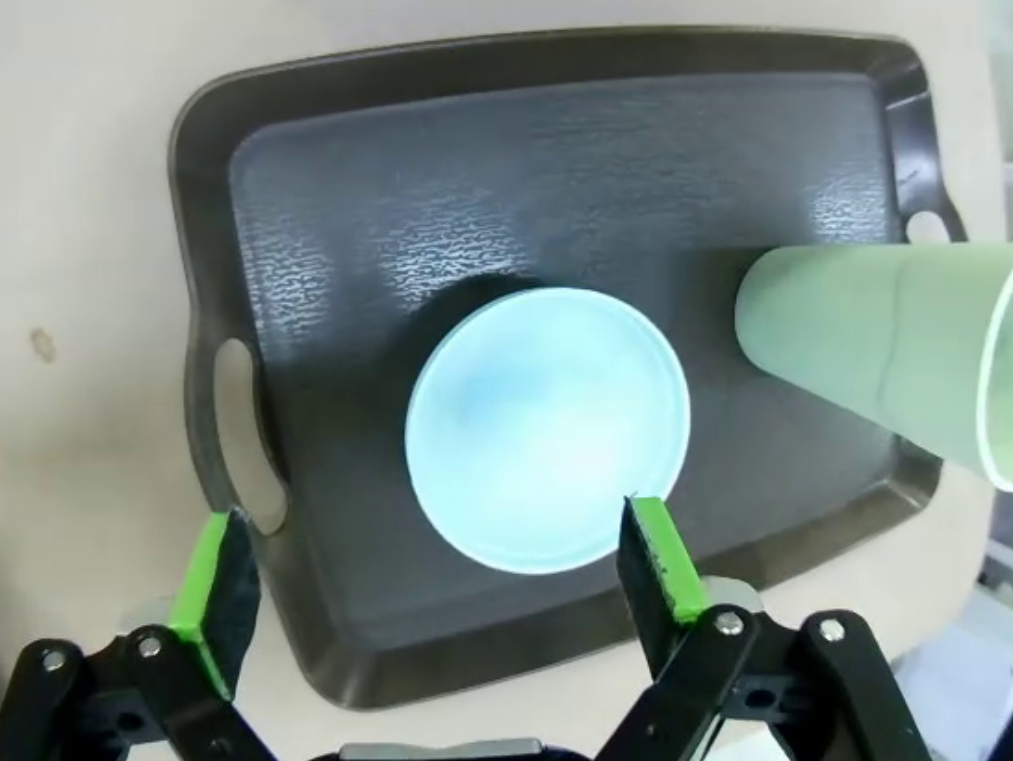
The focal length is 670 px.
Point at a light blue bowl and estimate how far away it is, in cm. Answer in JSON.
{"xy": [548, 412], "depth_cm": 24.8}
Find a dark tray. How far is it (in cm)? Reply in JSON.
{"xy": [371, 193], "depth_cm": 27.4}
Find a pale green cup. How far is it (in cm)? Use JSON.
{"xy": [952, 346], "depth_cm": 17.8}
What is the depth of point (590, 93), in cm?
28.9
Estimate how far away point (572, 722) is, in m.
0.348
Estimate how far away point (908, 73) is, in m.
0.313
